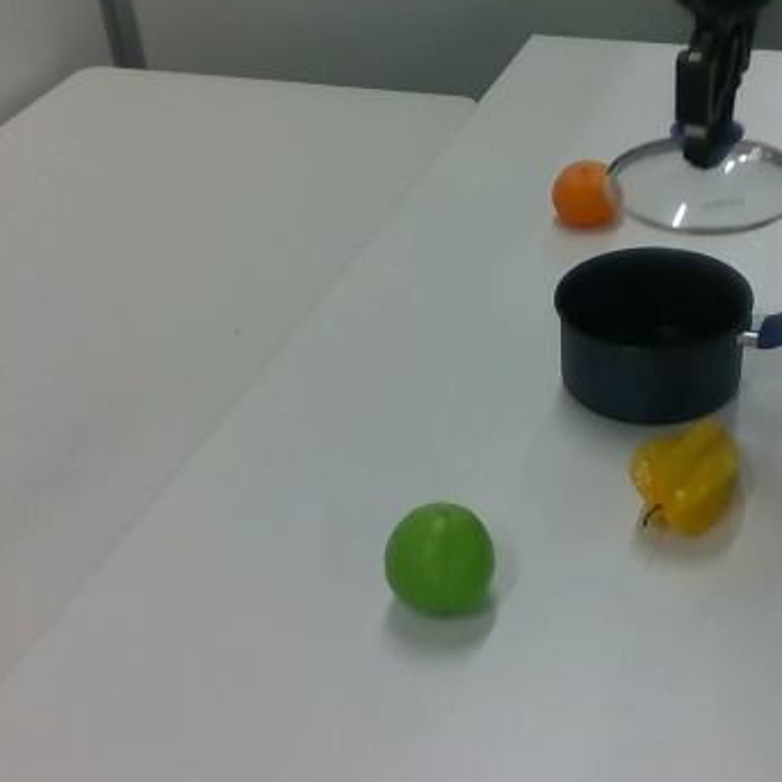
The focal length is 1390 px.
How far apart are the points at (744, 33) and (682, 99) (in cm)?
7.8
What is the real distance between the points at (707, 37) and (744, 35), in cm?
4.8
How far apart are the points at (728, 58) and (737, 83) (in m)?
0.068
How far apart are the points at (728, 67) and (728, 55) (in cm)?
0.9
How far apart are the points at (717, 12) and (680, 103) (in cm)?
7.2
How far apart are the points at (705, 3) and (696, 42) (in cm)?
3.0
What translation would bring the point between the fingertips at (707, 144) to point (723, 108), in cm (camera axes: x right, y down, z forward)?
1.4, -3.2, 0.6
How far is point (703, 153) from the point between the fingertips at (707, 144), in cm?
3.8
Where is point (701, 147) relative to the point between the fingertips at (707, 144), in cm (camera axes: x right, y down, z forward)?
-1.3, 1.0, -4.2
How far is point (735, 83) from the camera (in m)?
1.144
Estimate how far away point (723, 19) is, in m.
1.051
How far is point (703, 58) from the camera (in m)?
1.046
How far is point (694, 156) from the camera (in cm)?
112.1
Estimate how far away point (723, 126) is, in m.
1.171
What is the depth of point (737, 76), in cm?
113.8
